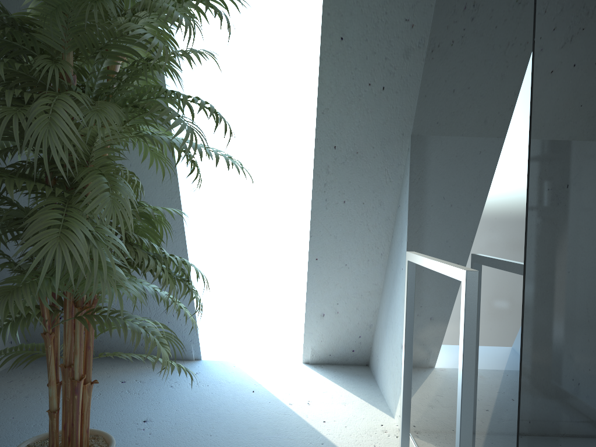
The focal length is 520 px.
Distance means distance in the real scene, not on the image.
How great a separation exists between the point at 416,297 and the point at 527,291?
0.62 meters

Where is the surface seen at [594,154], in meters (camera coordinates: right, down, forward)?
(1.37, -0.32, 2.39)

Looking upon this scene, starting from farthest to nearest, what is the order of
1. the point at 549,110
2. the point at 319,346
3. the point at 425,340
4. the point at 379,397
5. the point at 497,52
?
the point at 319,346 > the point at 379,397 > the point at 549,110 > the point at 425,340 > the point at 497,52

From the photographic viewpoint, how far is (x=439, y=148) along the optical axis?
1.89 meters

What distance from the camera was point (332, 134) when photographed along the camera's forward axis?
2.38 m

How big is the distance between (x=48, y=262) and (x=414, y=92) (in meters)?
1.70

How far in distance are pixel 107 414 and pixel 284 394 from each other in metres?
0.90

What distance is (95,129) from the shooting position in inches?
50.6

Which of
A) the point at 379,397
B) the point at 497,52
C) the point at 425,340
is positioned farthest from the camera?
the point at 379,397

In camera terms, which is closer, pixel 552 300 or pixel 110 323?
pixel 110 323

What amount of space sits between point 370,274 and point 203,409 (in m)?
1.14

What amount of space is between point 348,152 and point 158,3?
4.09 ft

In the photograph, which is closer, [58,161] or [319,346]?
[58,161]

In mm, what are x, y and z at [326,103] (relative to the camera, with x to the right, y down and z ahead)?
(125, -531, 2293)

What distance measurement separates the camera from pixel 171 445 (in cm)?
215

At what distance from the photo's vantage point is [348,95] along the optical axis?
2.27m

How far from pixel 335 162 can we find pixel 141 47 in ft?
4.07

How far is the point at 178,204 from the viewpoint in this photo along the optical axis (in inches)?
104

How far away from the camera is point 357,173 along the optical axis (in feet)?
8.24

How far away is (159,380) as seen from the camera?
9.72 ft

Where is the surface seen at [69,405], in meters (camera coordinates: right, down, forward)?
(-0.67, 0.54, 1.52)

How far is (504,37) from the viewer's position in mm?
1317

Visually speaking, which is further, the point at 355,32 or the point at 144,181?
the point at 144,181
